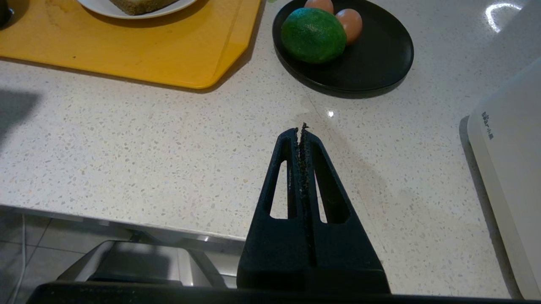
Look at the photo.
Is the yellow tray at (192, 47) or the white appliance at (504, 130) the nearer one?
The white appliance
